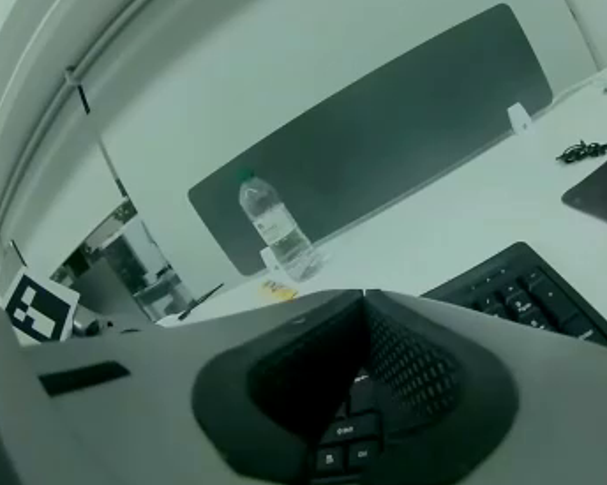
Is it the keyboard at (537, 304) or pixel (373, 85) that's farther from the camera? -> pixel (373, 85)
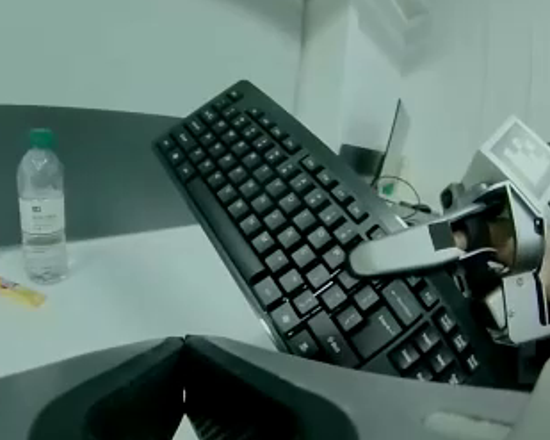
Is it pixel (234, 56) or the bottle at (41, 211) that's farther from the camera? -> pixel (234, 56)
